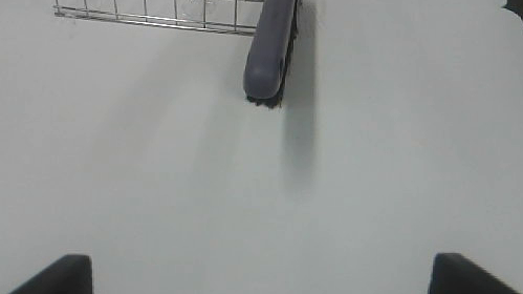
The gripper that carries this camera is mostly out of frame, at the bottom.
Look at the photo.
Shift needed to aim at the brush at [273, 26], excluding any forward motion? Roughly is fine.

2 cm right / 1 cm up.

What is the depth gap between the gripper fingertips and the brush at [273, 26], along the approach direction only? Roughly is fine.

About 40 cm.

